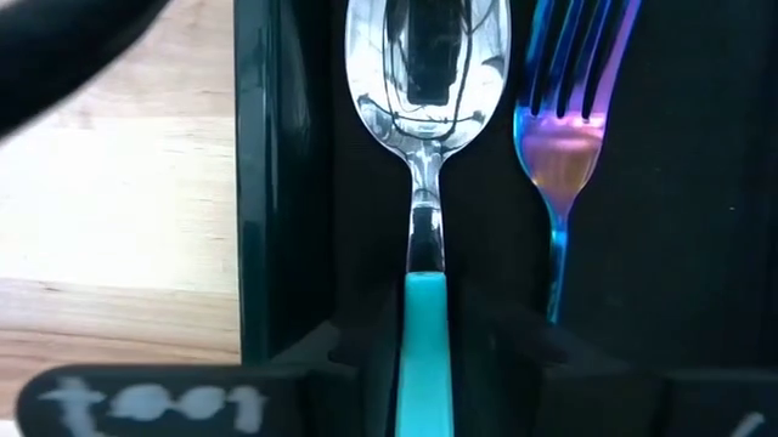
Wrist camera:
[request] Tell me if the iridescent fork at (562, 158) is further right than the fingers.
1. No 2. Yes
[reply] 2. Yes
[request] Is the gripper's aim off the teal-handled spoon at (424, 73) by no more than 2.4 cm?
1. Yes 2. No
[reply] 2. No
